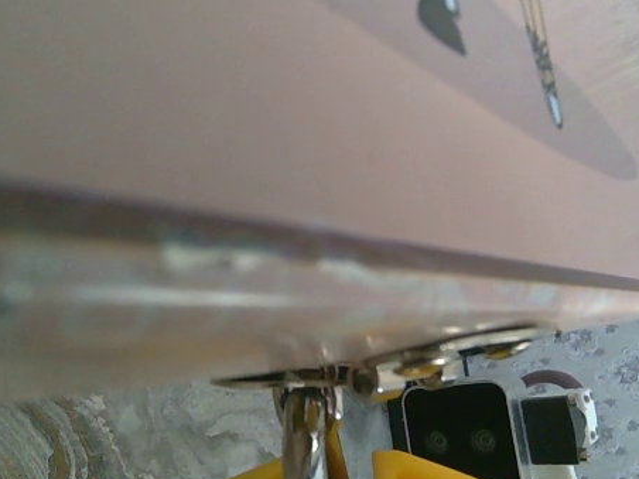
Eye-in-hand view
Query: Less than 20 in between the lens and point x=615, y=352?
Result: no
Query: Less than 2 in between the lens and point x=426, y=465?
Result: no
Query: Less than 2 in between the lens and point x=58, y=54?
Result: yes
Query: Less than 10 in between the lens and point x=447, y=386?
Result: yes
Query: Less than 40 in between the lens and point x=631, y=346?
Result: yes
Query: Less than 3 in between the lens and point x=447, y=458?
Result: no
